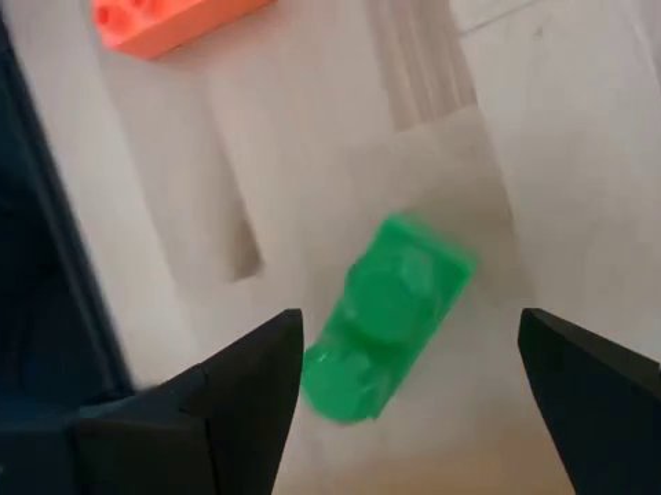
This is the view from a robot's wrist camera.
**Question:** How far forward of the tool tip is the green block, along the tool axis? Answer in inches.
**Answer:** Counting only the direction the gripper points, the green block is ahead of the jaw tips by 0.5 inches.

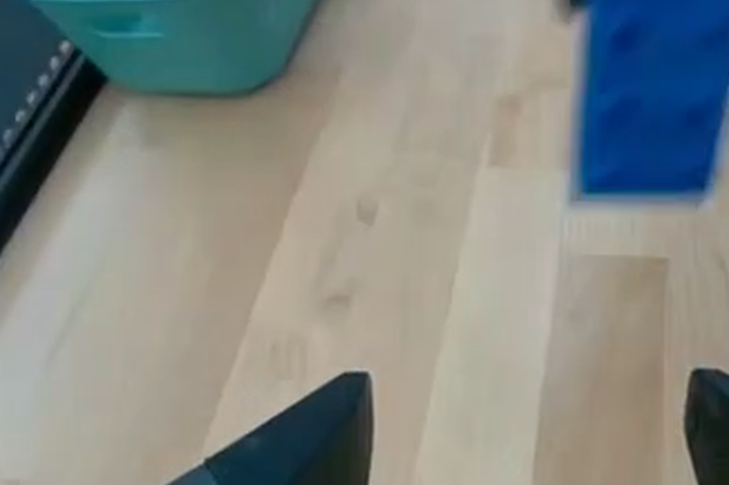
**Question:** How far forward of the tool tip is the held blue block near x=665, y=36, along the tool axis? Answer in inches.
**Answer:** Counting only the direction the gripper points, the held blue block near x=665, y=36 is ahead of the jaw tips by 2.1 inches.

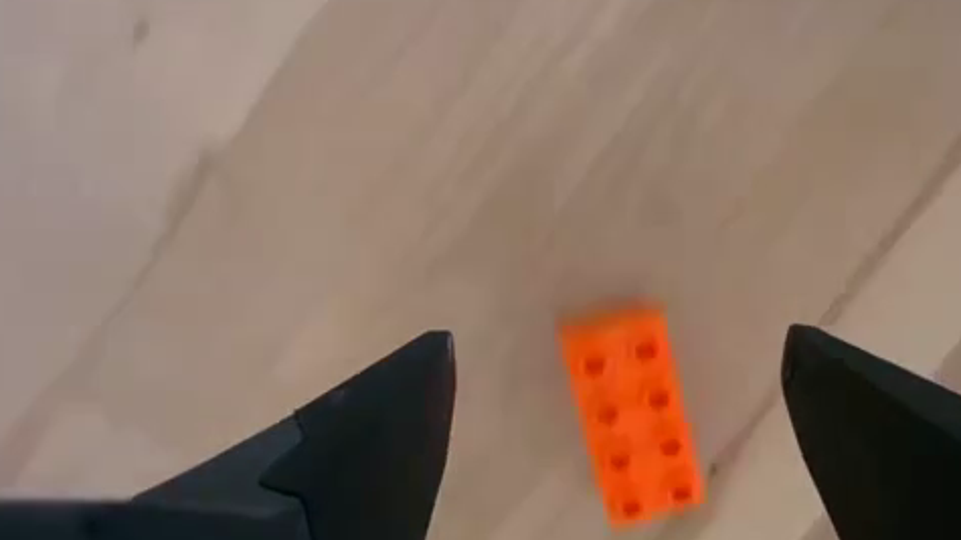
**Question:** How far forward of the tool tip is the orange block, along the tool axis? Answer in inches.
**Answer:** Counting only the direction the gripper points, the orange block is ahead of the jaw tips by 2.8 inches.

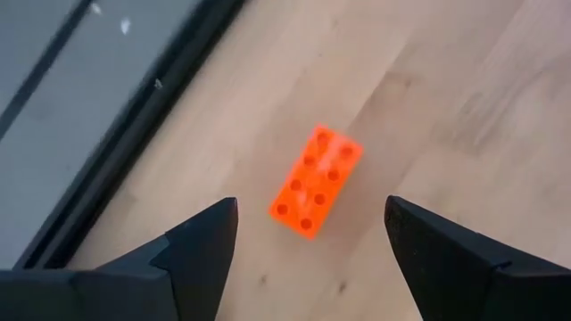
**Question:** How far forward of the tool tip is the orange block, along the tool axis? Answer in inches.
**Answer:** Counting only the direction the gripper points, the orange block is ahead of the jaw tips by 2.2 inches.

